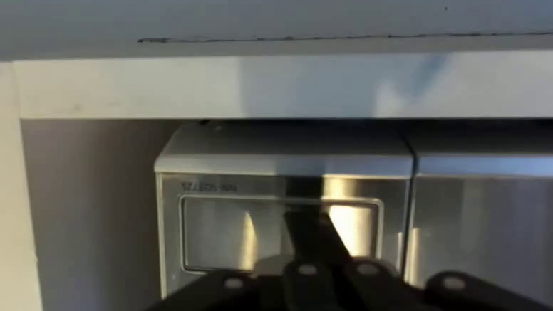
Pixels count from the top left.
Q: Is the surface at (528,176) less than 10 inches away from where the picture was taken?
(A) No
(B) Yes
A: B
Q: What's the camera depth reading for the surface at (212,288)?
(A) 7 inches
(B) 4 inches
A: B
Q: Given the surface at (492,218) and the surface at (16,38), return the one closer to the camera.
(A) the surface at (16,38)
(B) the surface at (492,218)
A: B
